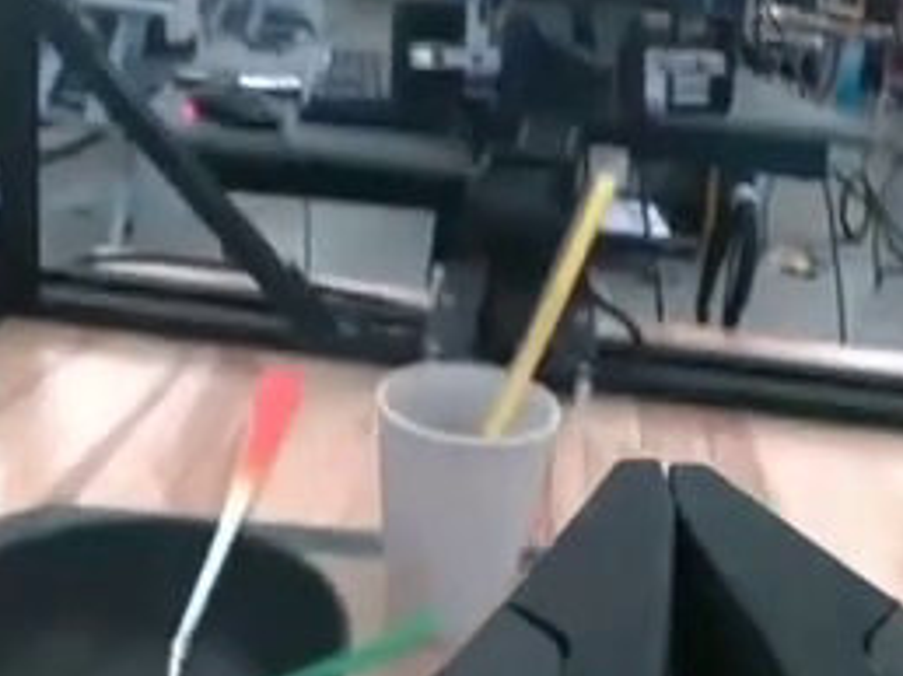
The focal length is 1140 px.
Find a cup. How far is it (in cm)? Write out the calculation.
Location: (460, 481)
Edge pixels: (383, 500), (540, 500)
Span in pixels = 540 - 383 = 157 px
Actual span: about 6.8 cm
Depth = focal length * actual span / span in pixels = 1140 * 6.8 / 157 = 49.4 cm
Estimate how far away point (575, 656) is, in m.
0.067
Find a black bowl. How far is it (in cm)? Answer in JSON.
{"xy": [22, 646], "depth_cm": 40.5}
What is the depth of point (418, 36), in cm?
60.7
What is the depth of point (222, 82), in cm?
117.1
